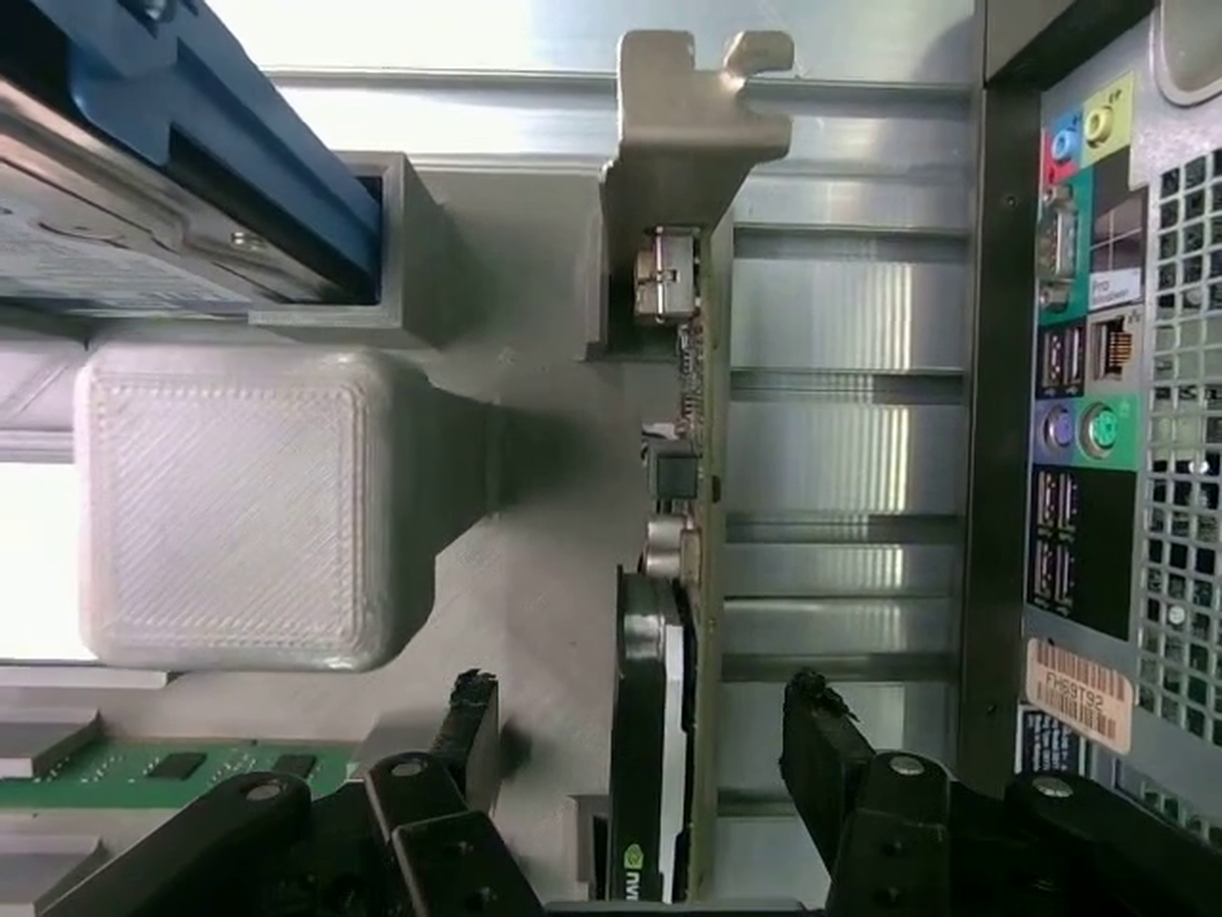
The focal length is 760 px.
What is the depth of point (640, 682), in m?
0.132
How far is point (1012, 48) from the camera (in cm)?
18.0
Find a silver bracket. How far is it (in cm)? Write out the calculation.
Pixel: (694, 142)
Endpoints: (617, 152), (785, 152)
Span in the image = 785 - 617 = 168 px
True span ≈ 1.9 cm
Distance from the camera = focal length × true span / span in the image = 760 × 1.9 / 168 = 8.6 cm
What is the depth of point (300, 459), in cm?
6.3
